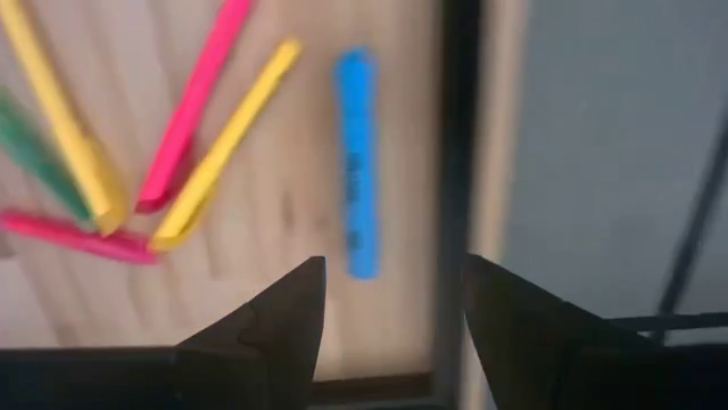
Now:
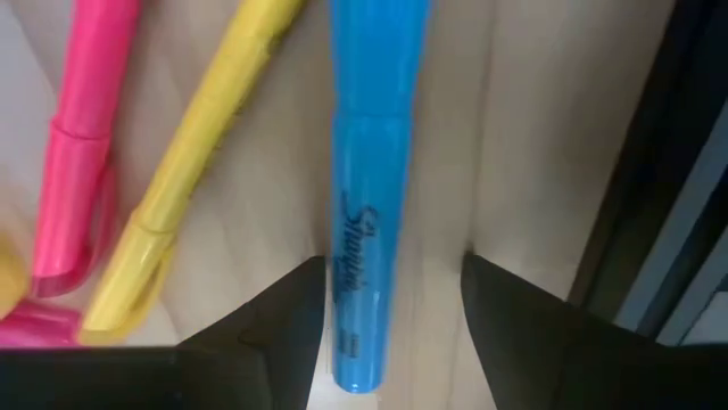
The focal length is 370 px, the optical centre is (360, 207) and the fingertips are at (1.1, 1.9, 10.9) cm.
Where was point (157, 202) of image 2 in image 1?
[216, 154]
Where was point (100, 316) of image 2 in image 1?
[169, 228]
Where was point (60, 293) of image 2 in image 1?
[148, 212]
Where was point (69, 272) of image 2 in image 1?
[158, 199]
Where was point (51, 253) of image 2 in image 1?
[152, 185]
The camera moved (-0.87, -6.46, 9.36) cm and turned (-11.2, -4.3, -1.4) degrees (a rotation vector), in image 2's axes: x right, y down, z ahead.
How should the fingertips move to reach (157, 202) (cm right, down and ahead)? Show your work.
Match in image 1: (216, 154)
Lens distortion: small
Without the rotation = (216, 154) rotated by (11.2, 4.3, 1.4) degrees = (243, 76)
Parallax in y = 76 - 202 = -126 px
Pixels from centre = 76 - 207 = -131 px
Depth = (focal length × move down - pixels from centre × move ahead) / parallax = (370 × (-6.46) - (-131) × 9.36) / (-126) = (-2390.2 - (-1226.16)) / (-126) = -1164.04 / (-126) = 9.2 cm
Right of the camera = (x - centre x) × depth / focal length = (157 - 360) × 9.2 / 370 = -5.0 cm
Down from the camera = (y - centre y) × depth / focal length = (202 - 207) × 9.2 / 370 = -0.1 cm
From the fingertips = (right, down, depth) - fingertips = (-5.0, -0.1, 9.2) - (1.1, 1.9, 10.9) = (-6.1, -2.0, -1.7) cm
Between the fingers? no
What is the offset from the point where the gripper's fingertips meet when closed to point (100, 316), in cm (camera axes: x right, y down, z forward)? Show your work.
Match in image 1: (169, 228)
Lens distortion: small
Without the rotation = (169, 228) rotated by (11.2, 4.3, 1.4) degrees = (202, 152)
Parallax in y = 152 - 316 = -164 px
Pixels from centre = 152 - 207 = -55 px
Depth = (focal length × move down - pixels from centre × move ahead) / parallax = (370 × (-6.46) - (-55) × 9.36) / (-164) = (-2390.2 - (-514.8)) / (-164) = -1875.4 / (-164) = 11.4 cm
Right of the camera = (x - centre x) × depth / focal length = (100 - 360) × 11.4 / 370 = -8.0 cm
Down from the camera = (y - centre y) × depth / focal length = (316 - 207) × 11.4 / 370 = 3.4 cm
From the fingertips = (right, down, depth) - fingertips = (-8.0, 3.4, 11.4) - (1.1, 1.9, 10.9) = (-9.1, 1.5, 0.5) cm
Between the fingers? no
